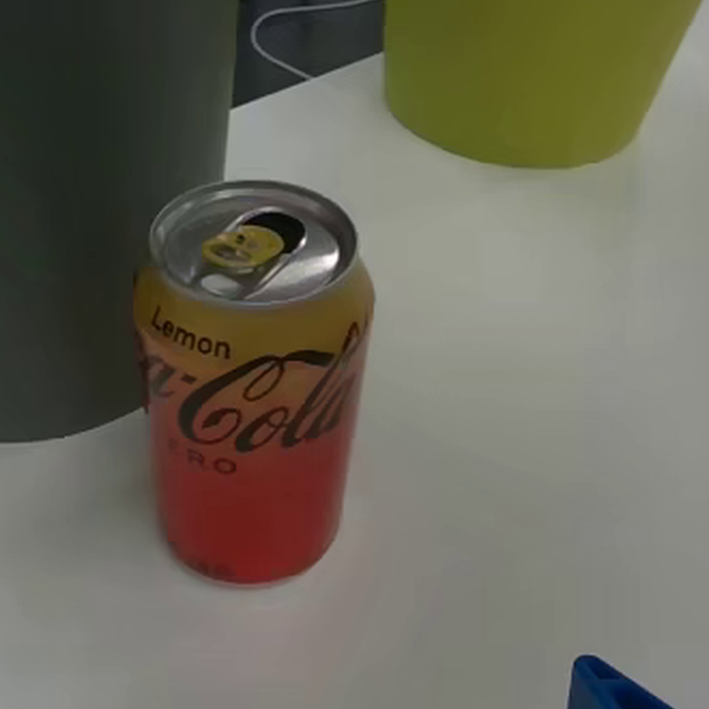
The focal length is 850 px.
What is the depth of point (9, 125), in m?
0.228
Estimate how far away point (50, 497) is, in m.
0.313
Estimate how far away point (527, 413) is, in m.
0.346
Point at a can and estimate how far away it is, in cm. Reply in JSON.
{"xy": [250, 331], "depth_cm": 20.2}
